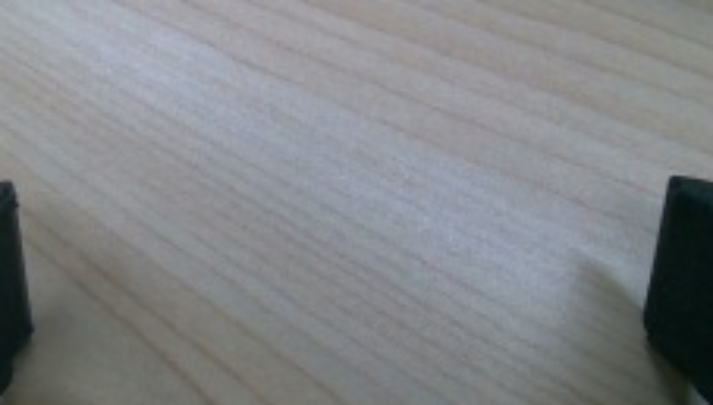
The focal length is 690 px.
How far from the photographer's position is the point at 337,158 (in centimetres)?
11.4

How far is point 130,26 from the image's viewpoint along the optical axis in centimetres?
12.0

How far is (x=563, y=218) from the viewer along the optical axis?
115 millimetres

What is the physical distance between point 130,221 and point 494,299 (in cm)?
5.8

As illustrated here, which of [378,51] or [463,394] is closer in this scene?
[463,394]

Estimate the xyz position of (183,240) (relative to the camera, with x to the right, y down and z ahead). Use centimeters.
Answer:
(-2.7, 0.6, 10.6)

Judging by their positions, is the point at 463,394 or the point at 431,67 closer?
the point at 463,394

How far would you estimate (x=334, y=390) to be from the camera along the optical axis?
10.0 cm

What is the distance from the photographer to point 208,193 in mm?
109

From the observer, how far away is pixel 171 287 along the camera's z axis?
103 mm

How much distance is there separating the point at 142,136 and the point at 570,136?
2.86 inches

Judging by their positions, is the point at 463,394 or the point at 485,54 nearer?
the point at 463,394

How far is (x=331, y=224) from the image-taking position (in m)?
0.110

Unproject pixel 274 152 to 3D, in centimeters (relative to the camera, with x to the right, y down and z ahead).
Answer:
(-1.4, -0.9, 11.3)

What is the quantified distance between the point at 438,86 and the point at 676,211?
0.048 meters

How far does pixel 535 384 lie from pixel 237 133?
0.060 m

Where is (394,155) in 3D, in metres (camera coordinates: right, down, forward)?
(0.006, -0.008, 0.116)

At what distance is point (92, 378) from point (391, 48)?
74 millimetres

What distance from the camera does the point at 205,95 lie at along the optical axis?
0.116 m

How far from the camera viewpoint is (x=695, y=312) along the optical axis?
85 millimetres

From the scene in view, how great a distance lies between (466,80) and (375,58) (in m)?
0.017
